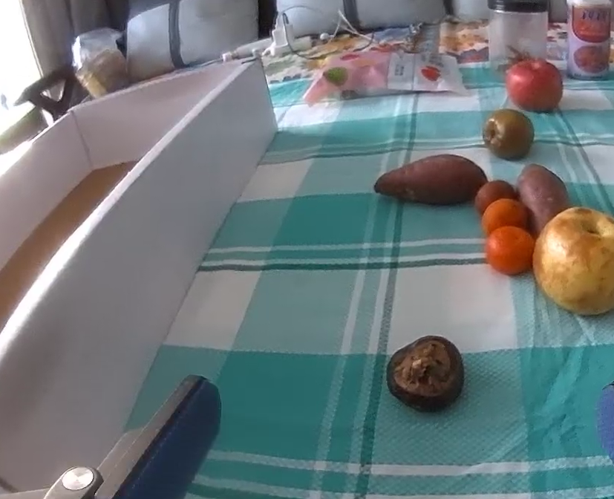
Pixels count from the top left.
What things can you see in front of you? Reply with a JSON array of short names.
["white box", "green and white checked cloth", "dark round item with a rough brown top", "orange fruit", "yellowish round fruit", "sweet potato", "greenish-brown fruit", "red fruit", "pink and white packet", "clear jar", "cushions", "white cables"]
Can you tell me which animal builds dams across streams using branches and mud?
Beavers build dams across streams using branches and mud.
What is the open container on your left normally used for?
Holding or storing things
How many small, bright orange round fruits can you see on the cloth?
There are two small, bright orange round fruits.
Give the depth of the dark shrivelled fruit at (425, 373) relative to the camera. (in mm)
206 millimetres.
